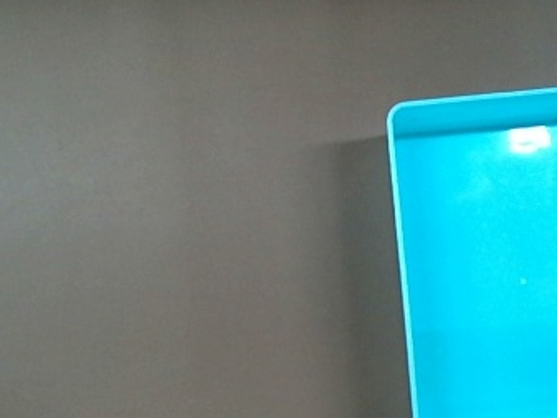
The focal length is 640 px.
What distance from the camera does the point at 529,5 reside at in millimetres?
583

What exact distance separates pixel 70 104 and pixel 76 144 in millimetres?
38

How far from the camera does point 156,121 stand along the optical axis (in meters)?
0.61

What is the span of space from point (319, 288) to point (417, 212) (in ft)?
0.38

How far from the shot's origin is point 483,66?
58.5 centimetres

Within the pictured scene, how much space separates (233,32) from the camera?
607 mm

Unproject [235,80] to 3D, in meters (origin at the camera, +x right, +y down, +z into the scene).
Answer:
(-0.039, -0.119, 0.605)

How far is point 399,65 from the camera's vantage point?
0.59 metres

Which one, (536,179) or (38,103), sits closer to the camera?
(536,179)

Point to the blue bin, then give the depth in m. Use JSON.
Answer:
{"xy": [547, 303], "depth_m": 0.572}

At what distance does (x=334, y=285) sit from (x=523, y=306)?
0.18 meters

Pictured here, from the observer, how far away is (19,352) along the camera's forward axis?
61.3 cm

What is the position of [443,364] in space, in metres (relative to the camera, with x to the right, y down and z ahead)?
(0.154, 0.144, 0.579)

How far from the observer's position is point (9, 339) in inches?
24.20

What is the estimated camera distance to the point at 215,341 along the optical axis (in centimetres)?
59.7

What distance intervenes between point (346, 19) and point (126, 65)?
0.21 meters
